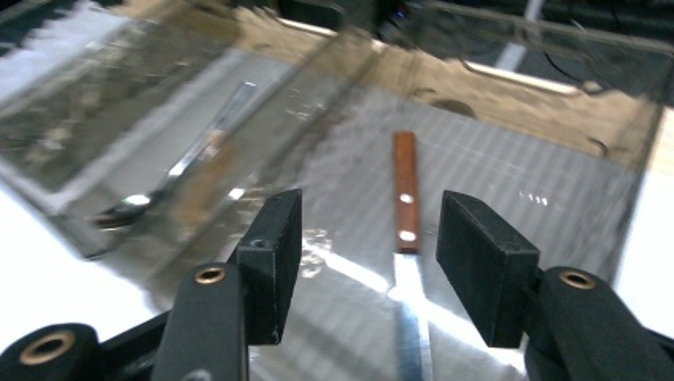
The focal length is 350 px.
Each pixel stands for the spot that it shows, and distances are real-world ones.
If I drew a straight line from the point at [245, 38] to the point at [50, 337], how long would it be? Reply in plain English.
Around 36.5 cm, point to point.
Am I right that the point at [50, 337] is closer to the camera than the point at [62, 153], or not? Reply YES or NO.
YES
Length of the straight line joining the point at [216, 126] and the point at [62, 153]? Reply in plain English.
About 13.6 cm, straight-line.
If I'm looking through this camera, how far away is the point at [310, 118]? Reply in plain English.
The camera is 25.6 cm from the point at [310, 118].
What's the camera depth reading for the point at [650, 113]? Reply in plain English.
Around 17.8 cm.
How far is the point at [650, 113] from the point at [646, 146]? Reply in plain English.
Roughly 3.8 cm in a straight line.
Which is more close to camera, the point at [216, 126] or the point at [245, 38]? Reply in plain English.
The point at [216, 126] is nearer the lens.
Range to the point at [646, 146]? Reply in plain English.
It's 15.5 cm away.
